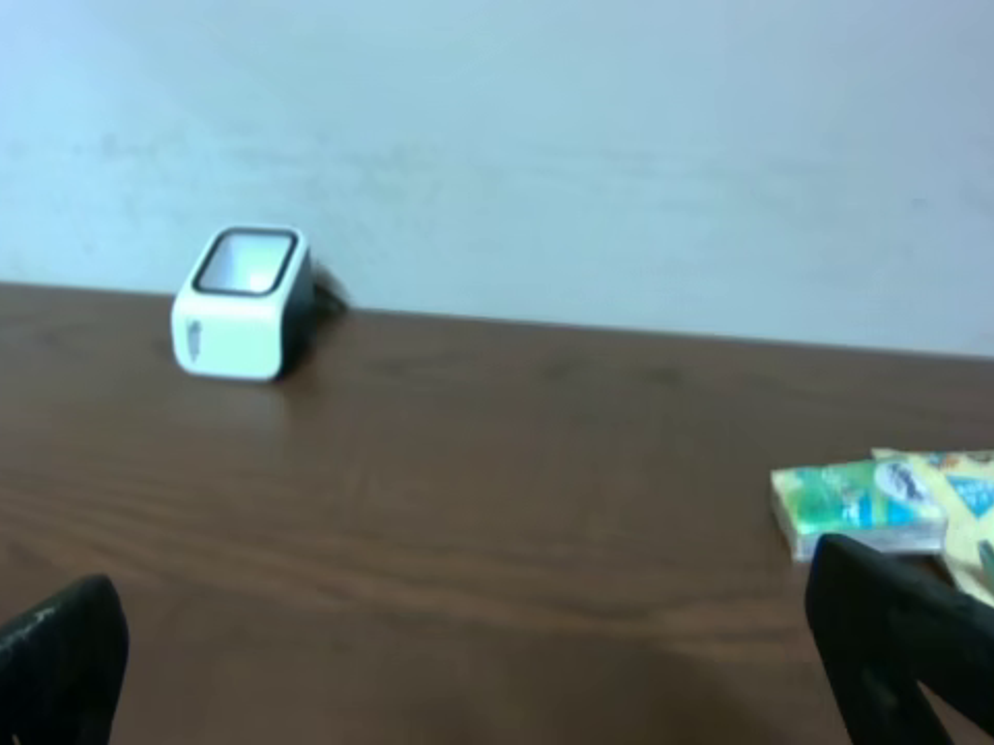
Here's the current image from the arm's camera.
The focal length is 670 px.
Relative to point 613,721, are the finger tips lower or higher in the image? Higher
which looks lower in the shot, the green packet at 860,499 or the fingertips The fingertips
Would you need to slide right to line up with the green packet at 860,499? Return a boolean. True
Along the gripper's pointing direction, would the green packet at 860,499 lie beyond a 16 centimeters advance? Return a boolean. True
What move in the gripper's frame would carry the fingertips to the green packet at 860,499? Right: 22.5 centimeters, down: 14.4 centimeters and forward: 23.1 centimeters
